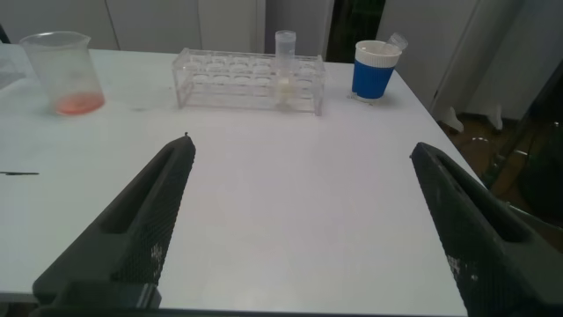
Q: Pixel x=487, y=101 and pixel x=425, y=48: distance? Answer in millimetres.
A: About 701 mm.
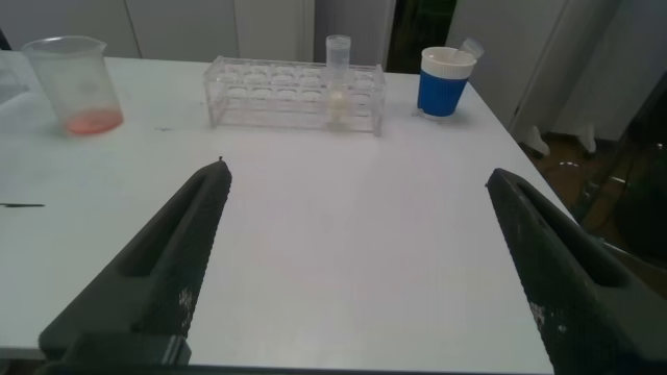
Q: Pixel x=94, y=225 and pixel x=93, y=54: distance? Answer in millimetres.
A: About 219 mm.
